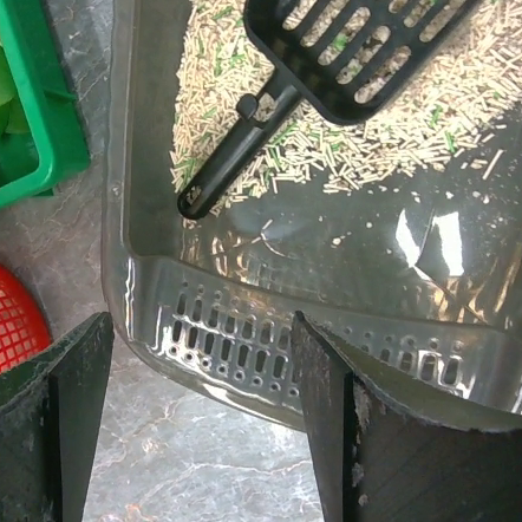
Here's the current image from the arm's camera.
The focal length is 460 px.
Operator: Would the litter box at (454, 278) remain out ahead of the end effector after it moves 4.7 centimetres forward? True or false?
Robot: True
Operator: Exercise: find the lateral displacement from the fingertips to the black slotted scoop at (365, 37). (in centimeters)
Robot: Right: 9.2 centimetres
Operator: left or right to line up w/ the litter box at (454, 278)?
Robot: Right
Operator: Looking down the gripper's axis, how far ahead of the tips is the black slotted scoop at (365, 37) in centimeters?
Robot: Approx. 17.6 centimetres
